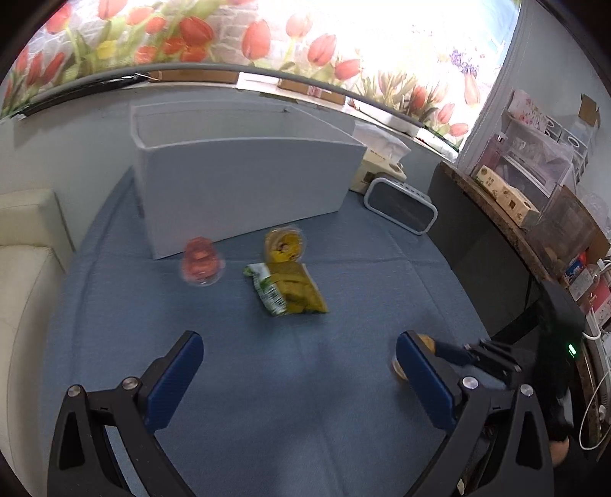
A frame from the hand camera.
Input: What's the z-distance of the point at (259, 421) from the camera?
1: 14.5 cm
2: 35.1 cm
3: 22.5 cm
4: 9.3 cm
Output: 1: 14.5 cm
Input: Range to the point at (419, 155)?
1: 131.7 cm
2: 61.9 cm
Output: 2: 61.9 cm
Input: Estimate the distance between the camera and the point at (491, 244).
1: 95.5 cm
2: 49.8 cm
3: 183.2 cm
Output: 1: 95.5 cm
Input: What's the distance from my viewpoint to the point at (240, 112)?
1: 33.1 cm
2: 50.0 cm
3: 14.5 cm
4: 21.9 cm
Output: 1: 33.1 cm
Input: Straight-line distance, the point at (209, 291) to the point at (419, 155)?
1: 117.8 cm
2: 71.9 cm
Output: 2: 71.9 cm
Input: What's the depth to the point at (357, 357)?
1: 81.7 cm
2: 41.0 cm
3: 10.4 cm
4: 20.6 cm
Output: 4: 20.6 cm
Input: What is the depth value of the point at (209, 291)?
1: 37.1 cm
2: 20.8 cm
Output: 2: 20.8 cm
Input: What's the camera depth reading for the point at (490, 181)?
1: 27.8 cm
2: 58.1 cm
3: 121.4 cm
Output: 2: 58.1 cm
